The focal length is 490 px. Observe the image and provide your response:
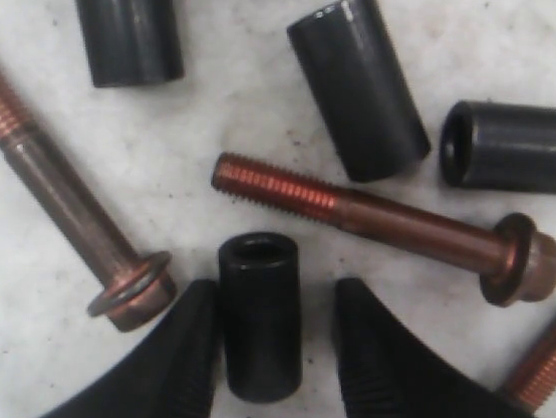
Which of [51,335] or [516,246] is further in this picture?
[51,335]

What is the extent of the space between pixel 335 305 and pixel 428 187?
36 mm

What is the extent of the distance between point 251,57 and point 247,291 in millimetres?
49

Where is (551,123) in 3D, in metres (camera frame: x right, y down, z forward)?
(0.051, -0.016, 0.093)

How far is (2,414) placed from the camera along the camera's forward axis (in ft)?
0.439

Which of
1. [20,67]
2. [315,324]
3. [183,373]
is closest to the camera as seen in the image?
[183,373]

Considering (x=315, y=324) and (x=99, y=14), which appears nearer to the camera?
(x=99, y=14)

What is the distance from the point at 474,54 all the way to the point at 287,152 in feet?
0.145

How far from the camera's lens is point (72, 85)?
104 mm

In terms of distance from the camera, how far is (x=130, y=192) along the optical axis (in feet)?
0.368

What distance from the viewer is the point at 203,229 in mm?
115

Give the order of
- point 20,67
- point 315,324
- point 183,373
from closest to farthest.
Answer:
point 183,373, point 20,67, point 315,324

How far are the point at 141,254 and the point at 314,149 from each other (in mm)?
48

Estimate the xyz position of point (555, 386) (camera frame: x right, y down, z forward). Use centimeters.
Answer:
(6.6, 4.2, 12.1)

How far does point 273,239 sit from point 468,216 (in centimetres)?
4.5

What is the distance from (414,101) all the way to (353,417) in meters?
0.067

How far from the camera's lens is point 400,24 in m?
0.099

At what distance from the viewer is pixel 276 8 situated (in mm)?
98

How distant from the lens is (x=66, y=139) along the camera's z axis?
10.8 centimetres

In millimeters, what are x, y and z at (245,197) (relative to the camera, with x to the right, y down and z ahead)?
(-7, -3, 107)

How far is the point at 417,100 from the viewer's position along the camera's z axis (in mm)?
105

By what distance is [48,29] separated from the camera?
0.327 feet

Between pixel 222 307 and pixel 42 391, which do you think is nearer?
pixel 222 307
